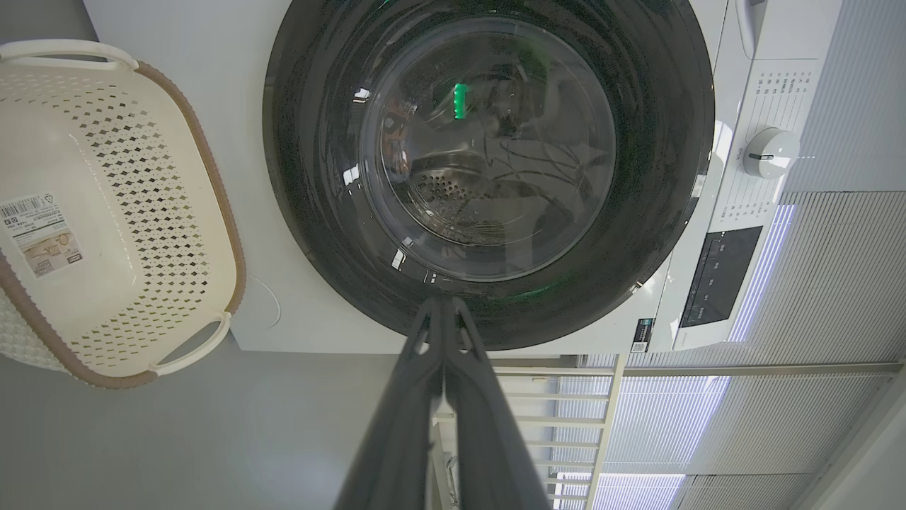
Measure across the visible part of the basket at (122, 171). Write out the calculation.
True size ≈ 28.5 cm
Opposite edges: (122, 51), (122, 387)
Size in pixels = 387 - 51 = 336 px
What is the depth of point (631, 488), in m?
1.904
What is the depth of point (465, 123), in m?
0.372
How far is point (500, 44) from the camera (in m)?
0.334
